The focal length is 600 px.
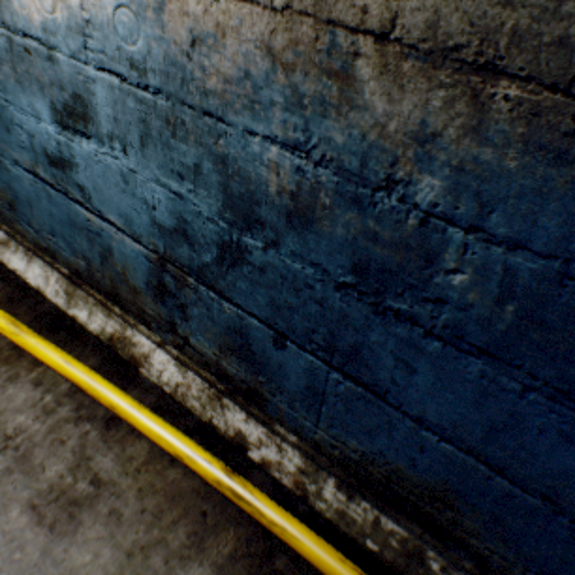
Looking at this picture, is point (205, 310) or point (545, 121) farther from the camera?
point (205, 310)

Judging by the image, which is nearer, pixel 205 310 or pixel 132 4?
pixel 132 4

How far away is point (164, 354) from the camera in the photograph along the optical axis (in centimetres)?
242

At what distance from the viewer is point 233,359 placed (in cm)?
216

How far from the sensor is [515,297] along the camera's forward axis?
1328mm

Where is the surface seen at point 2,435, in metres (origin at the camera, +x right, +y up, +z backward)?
(-1.07, -0.54, -2.24)

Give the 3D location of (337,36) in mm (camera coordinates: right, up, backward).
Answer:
(102, 527, -1214)

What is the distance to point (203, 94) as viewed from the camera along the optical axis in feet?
5.03

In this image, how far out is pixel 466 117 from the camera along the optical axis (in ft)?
3.80

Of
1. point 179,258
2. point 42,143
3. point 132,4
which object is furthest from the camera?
point 42,143

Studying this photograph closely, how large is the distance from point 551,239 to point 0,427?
6.57 ft

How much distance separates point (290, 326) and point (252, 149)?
1.89ft

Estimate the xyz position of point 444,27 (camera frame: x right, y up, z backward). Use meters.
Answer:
(0.29, 0.48, -1.08)

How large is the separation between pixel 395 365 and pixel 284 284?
1.22 ft

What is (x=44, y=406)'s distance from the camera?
2.34m

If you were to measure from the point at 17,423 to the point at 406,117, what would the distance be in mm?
1858

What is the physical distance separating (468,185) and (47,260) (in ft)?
6.73

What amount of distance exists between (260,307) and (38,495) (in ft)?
3.37

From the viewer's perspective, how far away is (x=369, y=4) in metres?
1.14

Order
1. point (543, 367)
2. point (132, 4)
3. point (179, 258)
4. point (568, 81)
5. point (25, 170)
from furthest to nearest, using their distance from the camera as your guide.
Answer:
point (25, 170) → point (179, 258) → point (132, 4) → point (543, 367) → point (568, 81)

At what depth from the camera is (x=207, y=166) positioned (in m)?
1.68

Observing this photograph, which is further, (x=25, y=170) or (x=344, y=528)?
(x=25, y=170)

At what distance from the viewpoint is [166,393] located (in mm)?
2429
